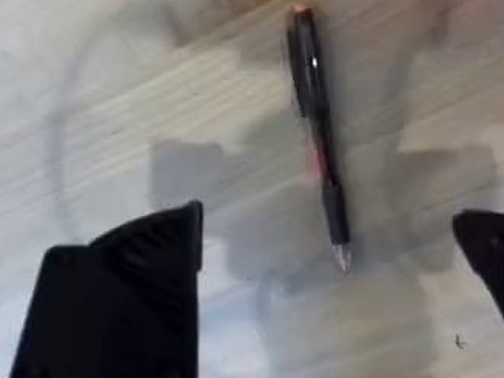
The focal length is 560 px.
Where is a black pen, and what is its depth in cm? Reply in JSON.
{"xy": [301, 37], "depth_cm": 29.5}
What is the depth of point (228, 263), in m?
0.326
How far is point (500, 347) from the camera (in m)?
0.321
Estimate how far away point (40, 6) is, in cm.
31.3
